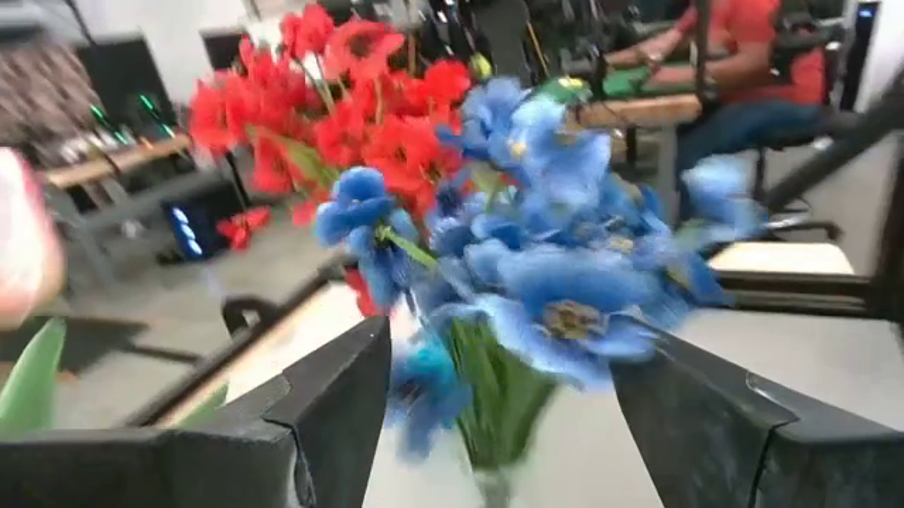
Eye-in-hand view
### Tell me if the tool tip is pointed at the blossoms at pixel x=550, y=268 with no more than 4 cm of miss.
yes

